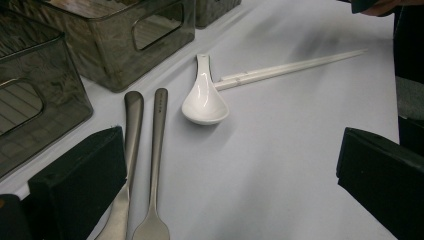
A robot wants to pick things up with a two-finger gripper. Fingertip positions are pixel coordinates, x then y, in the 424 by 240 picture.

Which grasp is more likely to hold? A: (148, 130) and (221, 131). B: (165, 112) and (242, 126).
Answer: B

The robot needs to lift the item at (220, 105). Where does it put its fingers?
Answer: [[172, 104], [237, 107]]

